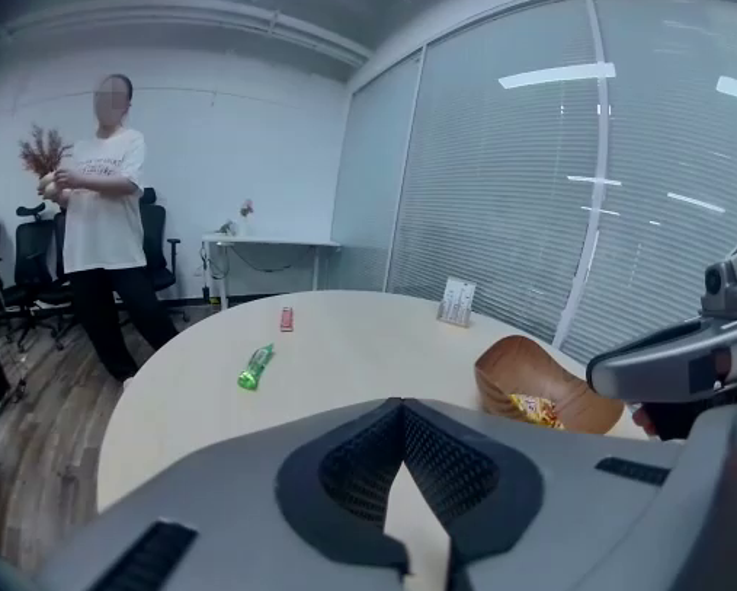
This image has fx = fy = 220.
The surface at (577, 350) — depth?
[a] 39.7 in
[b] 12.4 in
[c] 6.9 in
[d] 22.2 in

[d]

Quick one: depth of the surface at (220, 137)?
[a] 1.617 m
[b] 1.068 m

[a]

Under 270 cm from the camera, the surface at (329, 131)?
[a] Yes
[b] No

[a]

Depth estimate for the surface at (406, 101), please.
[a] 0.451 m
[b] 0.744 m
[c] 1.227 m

[c]

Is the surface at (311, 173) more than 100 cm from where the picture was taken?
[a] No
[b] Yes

[b]

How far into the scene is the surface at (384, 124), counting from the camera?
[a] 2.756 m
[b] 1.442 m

[b]

